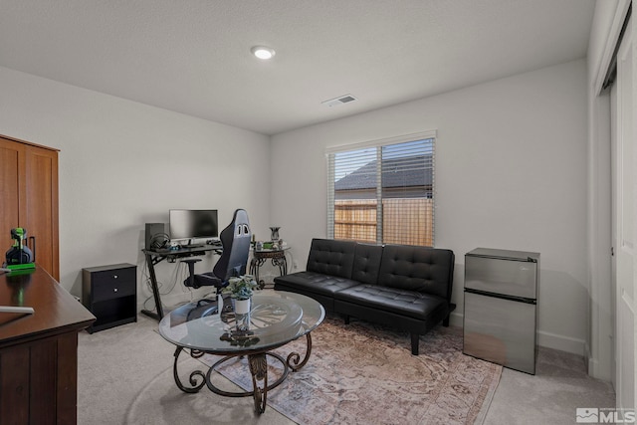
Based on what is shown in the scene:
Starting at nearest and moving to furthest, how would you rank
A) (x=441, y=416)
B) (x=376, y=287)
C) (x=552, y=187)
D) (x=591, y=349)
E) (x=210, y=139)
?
1. (x=441, y=416)
2. (x=591, y=349)
3. (x=552, y=187)
4. (x=376, y=287)
5. (x=210, y=139)

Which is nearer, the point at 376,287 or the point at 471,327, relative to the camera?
the point at 471,327

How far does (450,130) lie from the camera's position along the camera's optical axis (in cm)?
343

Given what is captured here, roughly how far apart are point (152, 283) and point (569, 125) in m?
4.61

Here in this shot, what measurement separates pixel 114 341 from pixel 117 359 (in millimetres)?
445

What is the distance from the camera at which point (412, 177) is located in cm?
376

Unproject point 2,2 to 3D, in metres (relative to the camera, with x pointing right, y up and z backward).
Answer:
(-2.06, 1.37, -1.99)

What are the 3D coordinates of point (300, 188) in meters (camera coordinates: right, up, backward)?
(-0.30, 0.39, -4.99)

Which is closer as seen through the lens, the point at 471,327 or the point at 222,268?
the point at 471,327

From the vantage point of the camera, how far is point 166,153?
409 centimetres

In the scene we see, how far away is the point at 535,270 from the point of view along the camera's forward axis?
238cm

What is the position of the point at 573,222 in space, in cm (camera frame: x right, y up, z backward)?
(230, -9, -274)

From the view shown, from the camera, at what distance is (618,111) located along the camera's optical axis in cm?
182

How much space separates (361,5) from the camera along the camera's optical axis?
2.02m

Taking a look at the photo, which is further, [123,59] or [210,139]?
[210,139]

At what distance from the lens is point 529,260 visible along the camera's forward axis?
2.41 metres

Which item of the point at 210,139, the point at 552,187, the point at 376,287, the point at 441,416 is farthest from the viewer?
the point at 210,139

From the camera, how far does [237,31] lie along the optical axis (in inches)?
90.4

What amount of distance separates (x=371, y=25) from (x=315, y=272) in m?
2.95

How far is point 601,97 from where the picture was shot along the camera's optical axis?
228 centimetres

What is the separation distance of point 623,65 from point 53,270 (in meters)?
4.49

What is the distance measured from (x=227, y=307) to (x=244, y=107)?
2595mm

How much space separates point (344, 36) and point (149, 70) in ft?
6.25
